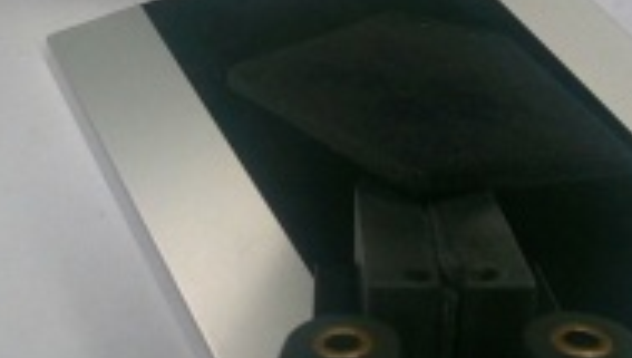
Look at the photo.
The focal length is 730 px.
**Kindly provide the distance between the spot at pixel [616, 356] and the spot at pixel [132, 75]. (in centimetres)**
about 17.4 centimetres

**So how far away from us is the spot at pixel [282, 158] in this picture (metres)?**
about 0.198 metres

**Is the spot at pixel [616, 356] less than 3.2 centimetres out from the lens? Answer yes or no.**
no

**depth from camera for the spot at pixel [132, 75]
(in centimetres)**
about 21.3 centimetres

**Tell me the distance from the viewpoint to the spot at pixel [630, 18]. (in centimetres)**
about 23.6 centimetres

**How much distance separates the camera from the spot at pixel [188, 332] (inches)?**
about 6.7 inches

